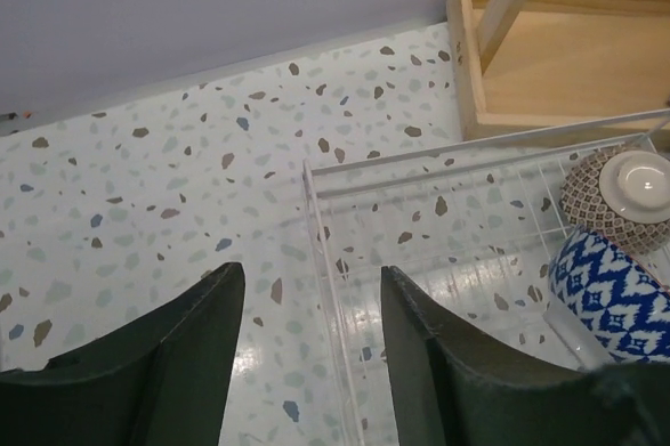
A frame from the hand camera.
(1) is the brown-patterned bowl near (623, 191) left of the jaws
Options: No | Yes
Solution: No
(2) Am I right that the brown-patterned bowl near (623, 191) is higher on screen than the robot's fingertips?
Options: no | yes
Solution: yes
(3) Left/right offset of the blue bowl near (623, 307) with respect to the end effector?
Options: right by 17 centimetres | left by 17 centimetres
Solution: right by 17 centimetres
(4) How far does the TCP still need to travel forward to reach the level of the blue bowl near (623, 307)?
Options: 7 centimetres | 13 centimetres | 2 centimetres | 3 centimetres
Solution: 3 centimetres
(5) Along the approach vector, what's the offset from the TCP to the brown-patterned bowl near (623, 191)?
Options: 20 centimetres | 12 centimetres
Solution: 20 centimetres
